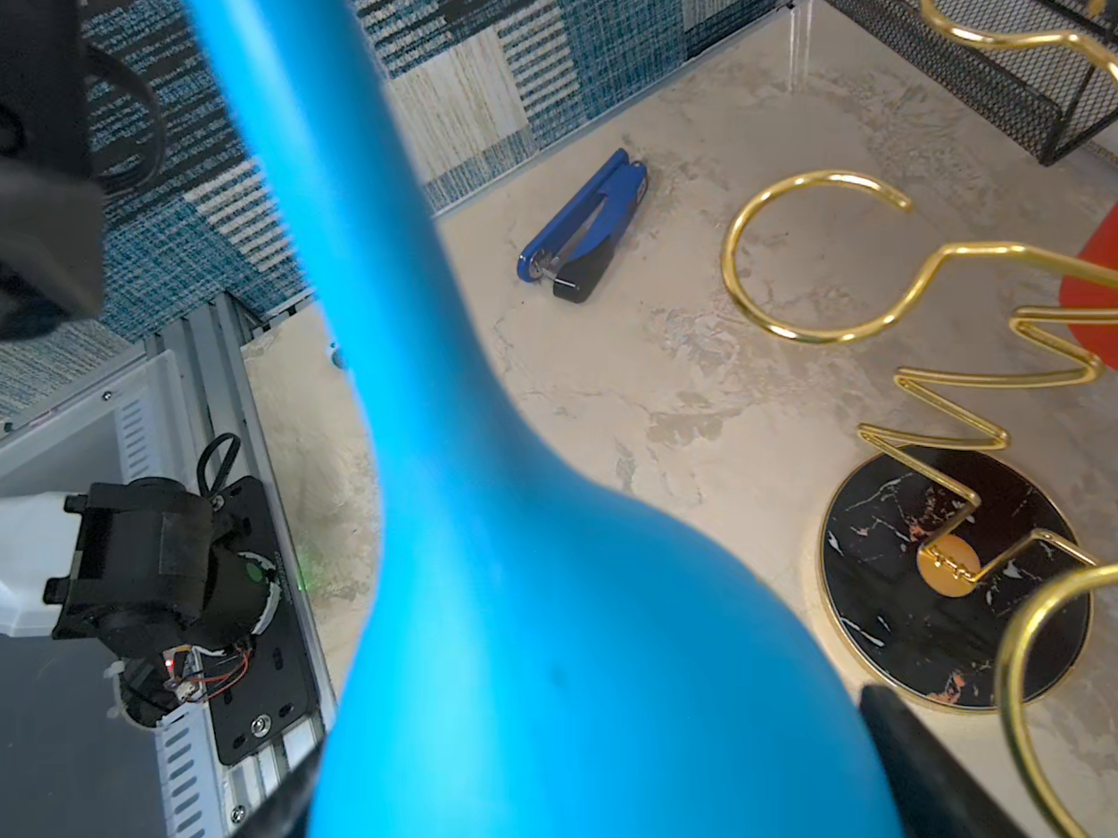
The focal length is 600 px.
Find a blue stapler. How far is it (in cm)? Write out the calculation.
Pixel: (568, 253)
Opposite edges: (550, 280), (634, 162)
Span in pixels = sqrt((634 - 550)^2 + (280 - 162)^2) = 145 px
True span ≈ 13.6 cm
Distance from the camera = focal length * true span / span in pixels = 600 * 13.6 / 145 = 56.3 cm
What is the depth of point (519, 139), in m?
0.686
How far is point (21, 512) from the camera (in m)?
0.331
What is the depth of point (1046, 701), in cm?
35.1
